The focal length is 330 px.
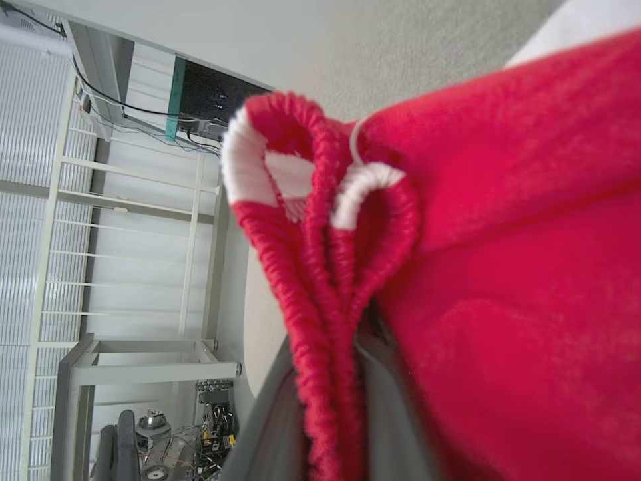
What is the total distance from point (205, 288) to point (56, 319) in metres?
0.84

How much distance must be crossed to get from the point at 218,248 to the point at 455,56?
2.21 metres

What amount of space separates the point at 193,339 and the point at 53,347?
765 mm

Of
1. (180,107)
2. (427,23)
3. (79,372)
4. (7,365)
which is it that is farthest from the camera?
(7,365)

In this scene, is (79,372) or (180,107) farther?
(180,107)

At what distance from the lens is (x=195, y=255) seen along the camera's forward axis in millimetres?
2222

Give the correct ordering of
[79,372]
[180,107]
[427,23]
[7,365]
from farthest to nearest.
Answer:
[7,365]
[180,107]
[79,372]
[427,23]

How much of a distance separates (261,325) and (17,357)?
2.21 meters

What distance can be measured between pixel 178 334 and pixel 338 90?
2.25 meters

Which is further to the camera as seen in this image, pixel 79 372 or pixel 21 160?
pixel 21 160

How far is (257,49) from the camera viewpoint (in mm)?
842

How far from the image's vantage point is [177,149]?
218.7 centimetres

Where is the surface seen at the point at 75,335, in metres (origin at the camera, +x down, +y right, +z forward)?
(0.564, -1.452, 1.928)

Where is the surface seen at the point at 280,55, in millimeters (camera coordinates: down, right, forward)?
(-461, -99, 857)

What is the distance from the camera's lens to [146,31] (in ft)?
2.67

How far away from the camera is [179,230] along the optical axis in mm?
2206

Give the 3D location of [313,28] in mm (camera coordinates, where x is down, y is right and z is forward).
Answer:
(-462, -15, 748)

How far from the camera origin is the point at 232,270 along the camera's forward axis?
2082 millimetres

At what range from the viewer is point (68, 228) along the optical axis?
194.7cm

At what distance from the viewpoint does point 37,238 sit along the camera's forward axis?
6.121 ft

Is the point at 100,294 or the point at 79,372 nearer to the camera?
the point at 79,372

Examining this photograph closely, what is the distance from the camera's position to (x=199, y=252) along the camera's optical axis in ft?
7.33

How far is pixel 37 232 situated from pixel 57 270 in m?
0.23
